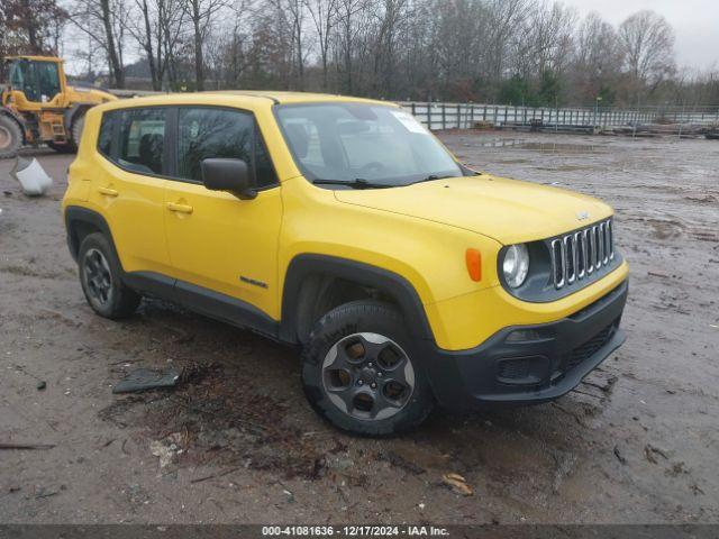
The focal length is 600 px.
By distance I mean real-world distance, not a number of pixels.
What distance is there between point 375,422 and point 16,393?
7.75 feet

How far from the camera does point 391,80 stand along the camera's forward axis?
162 feet

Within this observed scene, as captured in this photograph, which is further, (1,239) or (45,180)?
(45,180)

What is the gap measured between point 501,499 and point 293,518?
38.9 inches

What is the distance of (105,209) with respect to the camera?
466cm

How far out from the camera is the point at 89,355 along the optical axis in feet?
14.5

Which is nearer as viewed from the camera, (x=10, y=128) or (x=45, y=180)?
(x=45, y=180)

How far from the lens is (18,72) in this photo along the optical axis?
18.6 meters

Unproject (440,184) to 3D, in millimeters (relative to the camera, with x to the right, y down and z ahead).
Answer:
(499, -520, 3650)

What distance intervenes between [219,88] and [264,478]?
146ft

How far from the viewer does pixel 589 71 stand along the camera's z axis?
75688 millimetres

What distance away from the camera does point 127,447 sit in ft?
10.6

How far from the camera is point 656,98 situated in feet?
211

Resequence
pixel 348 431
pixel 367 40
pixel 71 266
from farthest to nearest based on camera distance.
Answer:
1. pixel 367 40
2. pixel 71 266
3. pixel 348 431

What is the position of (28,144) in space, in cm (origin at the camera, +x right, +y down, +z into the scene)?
(-1074, -407, 1934)

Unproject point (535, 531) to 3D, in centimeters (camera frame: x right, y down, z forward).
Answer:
(78, 116, 263)

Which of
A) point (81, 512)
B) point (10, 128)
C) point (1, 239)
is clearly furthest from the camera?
point (10, 128)

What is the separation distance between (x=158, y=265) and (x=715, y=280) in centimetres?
579

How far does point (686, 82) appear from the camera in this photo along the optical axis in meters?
67.1

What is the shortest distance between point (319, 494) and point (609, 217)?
7.68 feet

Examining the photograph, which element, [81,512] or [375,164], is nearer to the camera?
[81,512]

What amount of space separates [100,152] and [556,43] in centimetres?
7577

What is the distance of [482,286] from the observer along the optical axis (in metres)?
2.75
